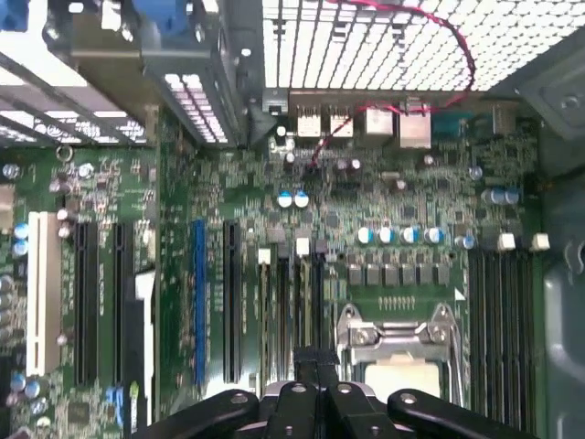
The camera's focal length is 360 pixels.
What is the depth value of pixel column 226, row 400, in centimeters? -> 9.8
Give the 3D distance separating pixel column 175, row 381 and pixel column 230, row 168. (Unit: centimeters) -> 11.6
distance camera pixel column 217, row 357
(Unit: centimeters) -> 20.7
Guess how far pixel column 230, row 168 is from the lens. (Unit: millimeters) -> 211
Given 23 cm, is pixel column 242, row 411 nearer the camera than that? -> yes
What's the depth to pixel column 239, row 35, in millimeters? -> 128
